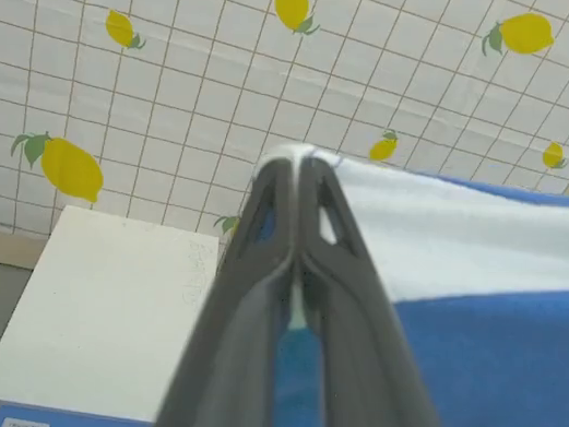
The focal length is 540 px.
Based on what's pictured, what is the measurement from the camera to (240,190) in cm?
73.7

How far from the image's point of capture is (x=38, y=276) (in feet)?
2.087

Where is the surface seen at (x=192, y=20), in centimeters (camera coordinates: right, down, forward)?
(-10.5, -21.9, 58.5)

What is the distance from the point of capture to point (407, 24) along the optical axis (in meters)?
0.605

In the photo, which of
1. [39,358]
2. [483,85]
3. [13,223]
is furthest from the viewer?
[13,223]

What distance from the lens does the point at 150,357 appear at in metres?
0.603

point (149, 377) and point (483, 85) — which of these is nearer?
point (149, 377)

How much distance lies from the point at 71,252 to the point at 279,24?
15.11 inches

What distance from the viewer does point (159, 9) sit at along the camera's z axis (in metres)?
0.574

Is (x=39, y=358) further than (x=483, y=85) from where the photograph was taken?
No

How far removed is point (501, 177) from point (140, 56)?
1.664 feet

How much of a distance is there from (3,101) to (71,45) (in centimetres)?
11.8

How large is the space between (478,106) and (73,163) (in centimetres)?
52.8

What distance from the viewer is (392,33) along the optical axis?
61.1 centimetres

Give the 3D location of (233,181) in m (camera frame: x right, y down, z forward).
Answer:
(-0.071, -0.044, 0.727)

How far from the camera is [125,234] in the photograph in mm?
738

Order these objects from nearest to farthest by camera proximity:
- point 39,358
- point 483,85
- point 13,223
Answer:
point 39,358, point 483,85, point 13,223

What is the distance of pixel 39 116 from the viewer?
0.649 meters

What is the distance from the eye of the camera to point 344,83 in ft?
2.121

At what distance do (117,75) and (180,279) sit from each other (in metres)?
0.268

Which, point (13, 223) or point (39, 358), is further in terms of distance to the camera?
point (13, 223)

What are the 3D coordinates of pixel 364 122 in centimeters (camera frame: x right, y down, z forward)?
(10.0, -11.7, 68.2)

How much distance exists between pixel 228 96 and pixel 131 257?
247mm
